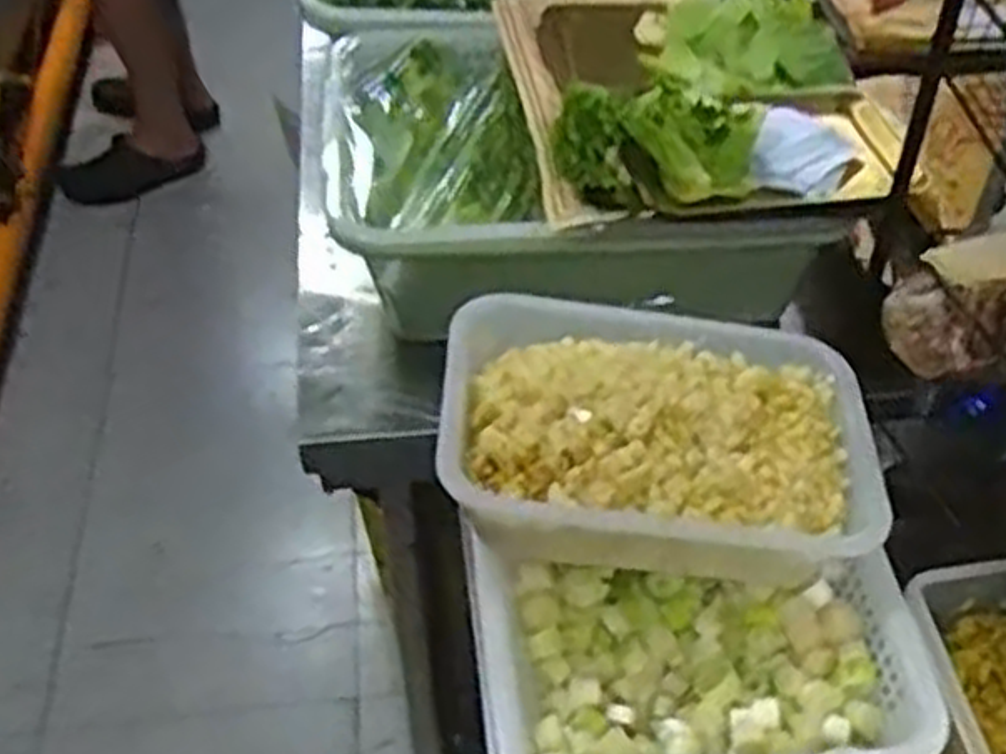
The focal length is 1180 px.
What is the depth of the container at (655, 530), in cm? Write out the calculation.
Opposite edges: (437, 431), (886, 485)
True span ≈ 26.8 cm
Span in the image = sqrt((886 - 437)^2 + (485 - 431)^2) = 452 px
Depth = focal length * true span / span in the image = 1180 * 26.8 / 452 = 70.0 cm
